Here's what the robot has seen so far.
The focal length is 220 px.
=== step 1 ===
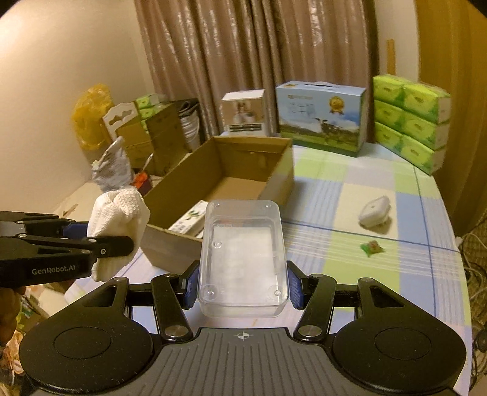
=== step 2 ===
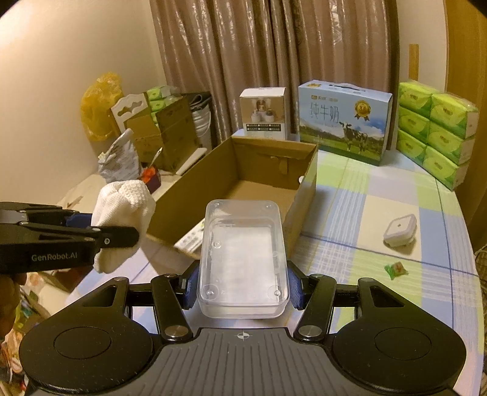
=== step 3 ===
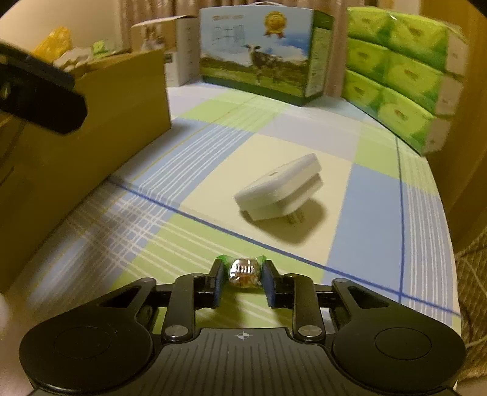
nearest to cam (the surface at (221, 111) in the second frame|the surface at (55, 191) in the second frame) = surface at (55, 191) in the second frame
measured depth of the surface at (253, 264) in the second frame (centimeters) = 13
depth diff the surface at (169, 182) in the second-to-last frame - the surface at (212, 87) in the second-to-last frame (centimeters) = -38
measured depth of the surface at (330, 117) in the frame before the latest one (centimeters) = 59
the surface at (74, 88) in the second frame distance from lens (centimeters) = 110
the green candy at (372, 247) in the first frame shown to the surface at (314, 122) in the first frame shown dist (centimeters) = 44
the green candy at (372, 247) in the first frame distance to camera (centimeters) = 37
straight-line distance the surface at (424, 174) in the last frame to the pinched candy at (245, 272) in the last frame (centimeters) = 33
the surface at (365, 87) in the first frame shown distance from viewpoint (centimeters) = 118
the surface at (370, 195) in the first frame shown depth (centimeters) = 50
